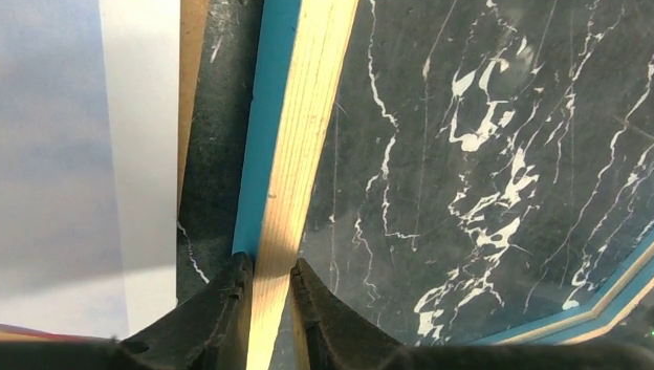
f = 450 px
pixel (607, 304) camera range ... 0.40 metres
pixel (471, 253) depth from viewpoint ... 0.24 metres
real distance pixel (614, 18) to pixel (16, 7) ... 0.19 metres
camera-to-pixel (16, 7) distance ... 0.09 metres
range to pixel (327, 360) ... 0.06 metres
